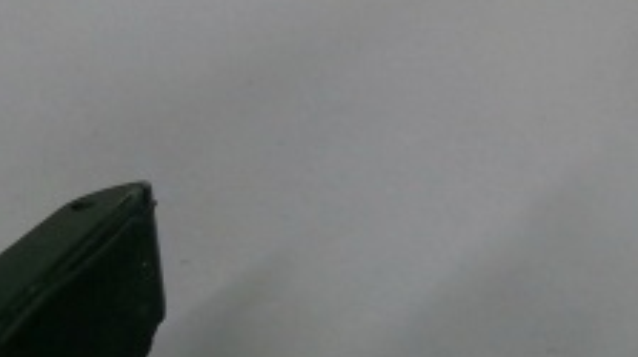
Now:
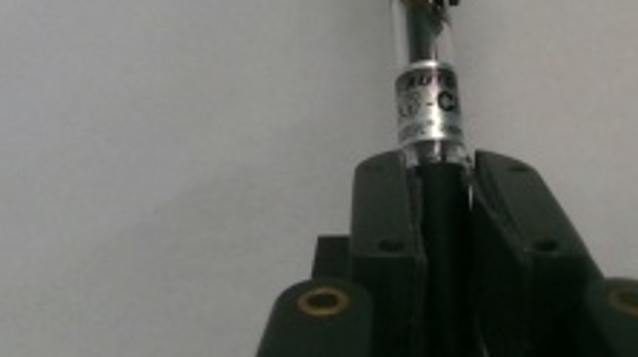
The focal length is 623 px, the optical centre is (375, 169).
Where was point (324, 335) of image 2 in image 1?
on the gripper
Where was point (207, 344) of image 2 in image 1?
[618, 0]
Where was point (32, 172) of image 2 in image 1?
out of view
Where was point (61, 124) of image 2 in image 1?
out of view
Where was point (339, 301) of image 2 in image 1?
on the gripper
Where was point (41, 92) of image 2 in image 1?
out of view
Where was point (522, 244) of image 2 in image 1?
on the gripper
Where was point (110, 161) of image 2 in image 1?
out of view
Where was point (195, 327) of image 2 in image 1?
out of view
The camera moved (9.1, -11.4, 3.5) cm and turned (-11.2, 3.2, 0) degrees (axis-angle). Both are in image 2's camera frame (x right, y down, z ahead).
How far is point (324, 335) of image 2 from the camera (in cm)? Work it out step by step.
Match in image 1: it moves with the camera, so can't triangulate
Depth by eye ≈ 6.4 cm
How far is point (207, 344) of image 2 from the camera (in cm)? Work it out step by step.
Match in image 1: (618, 0)
Lens distortion: small
With the camera's turn undone = (618, 0) rotated by (11.2, -3.2, 0) degrees = (595, -135)
Shift in y = -135 - 344 = -479 px
Pixels from centre = -135 - 169 = -304 px
Depth = (focal length * move down - pixels from centre * move ahead) / shift = (623 * (-11.4) - (-304) * 3.5) / (-479) = (-7102.2 - (-1064)) / (-479) = -6038.2 / (-479) = 12.6 cm
